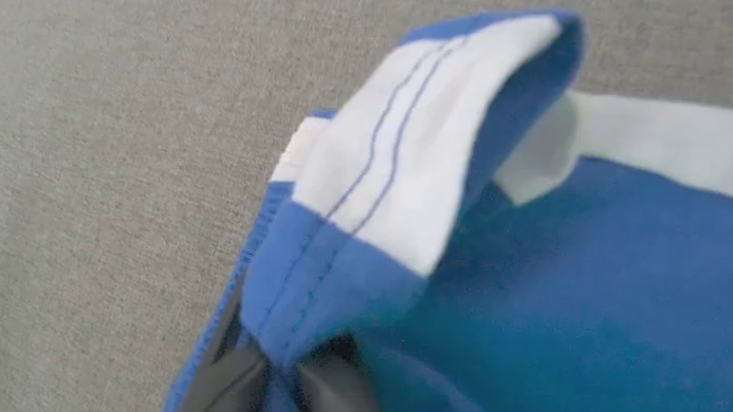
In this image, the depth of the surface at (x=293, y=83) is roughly 19 cm.
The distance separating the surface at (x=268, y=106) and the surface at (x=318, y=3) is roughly 4 cm.
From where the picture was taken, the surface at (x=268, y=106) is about 19 cm away.
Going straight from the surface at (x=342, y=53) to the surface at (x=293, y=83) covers 2 cm.
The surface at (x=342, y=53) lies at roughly 19 cm from the camera.
